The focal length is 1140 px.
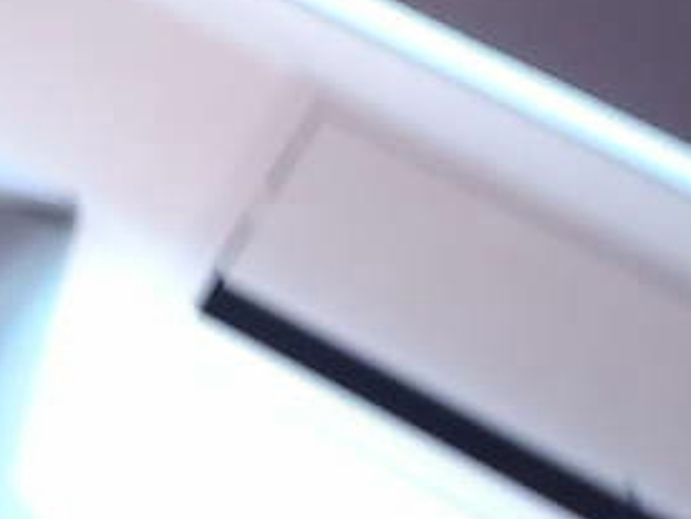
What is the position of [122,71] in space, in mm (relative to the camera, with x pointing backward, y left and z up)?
(-338, 67, 56)

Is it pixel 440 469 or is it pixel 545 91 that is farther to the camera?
pixel 545 91

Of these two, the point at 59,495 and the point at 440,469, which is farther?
the point at 440,469

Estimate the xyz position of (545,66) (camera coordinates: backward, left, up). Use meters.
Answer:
(-0.363, -0.062, 0.060)

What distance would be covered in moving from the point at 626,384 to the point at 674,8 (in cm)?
10.6

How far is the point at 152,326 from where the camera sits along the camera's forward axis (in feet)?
0.95

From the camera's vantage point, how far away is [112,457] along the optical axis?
268 millimetres

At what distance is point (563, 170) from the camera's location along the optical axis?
0.37m

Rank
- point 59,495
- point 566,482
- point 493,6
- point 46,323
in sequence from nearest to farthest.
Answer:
point 59,495 → point 46,323 → point 566,482 → point 493,6

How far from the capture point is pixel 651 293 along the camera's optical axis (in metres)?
0.35

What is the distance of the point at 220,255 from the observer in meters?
0.31

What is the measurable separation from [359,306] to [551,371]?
0.181 ft

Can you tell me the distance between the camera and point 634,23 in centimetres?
34.1

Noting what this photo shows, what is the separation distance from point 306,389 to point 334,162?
79 millimetres

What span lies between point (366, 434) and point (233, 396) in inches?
1.38

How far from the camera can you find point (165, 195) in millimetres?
316

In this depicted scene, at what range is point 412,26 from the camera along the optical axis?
1.243 feet

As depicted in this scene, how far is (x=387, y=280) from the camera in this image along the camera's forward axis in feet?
1.06

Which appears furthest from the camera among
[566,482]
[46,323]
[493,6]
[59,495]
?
[493,6]

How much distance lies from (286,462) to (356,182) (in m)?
0.10

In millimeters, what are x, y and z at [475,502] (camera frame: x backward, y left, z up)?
(-295, -31, -59)
